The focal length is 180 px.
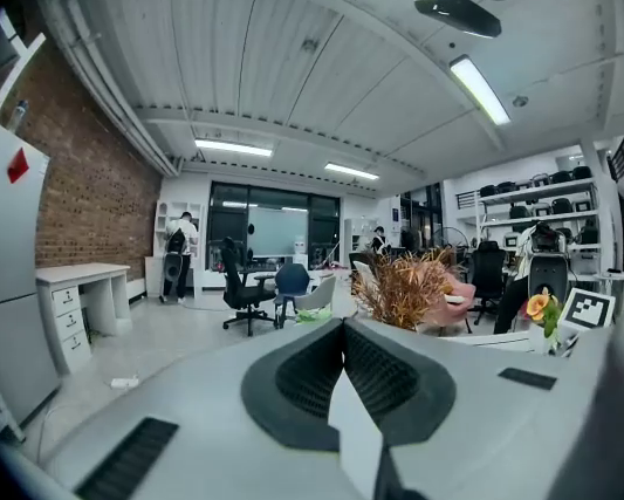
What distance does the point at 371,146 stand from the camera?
2.71 meters

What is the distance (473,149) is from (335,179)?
3.22 meters

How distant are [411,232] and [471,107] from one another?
4.13m

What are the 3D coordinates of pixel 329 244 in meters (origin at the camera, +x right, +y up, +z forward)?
(0.485, 0.160, 4.903)

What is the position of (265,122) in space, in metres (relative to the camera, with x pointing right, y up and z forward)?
(-0.743, 1.838, 2.213)

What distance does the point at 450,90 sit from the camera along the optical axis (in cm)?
104.1

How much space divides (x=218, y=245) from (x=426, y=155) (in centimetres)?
486.7

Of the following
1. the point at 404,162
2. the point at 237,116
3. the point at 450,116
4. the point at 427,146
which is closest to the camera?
the point at 450,116

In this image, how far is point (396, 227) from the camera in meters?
4.88

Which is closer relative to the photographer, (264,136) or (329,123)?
(329,123)

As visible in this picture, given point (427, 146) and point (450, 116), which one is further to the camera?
point (427, 146)

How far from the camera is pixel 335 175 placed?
4093mm

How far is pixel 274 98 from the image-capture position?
5.817ft

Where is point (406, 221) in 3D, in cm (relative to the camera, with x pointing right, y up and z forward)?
(286.9, 83.2, 483.5)

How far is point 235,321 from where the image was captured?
2.29 metres

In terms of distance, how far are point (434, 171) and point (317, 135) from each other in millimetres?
2855

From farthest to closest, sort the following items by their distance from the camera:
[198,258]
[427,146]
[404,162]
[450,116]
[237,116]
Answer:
[198,258], [404,162], [427,146], [237,116], [450,116]

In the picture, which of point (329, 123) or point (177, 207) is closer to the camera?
point (329, 123)

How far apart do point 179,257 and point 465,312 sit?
4106mm

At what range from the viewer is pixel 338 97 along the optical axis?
169.0 centimetres

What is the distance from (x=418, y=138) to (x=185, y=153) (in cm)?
446.5

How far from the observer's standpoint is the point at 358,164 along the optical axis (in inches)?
134.71

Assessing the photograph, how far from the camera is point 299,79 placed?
1453 mm
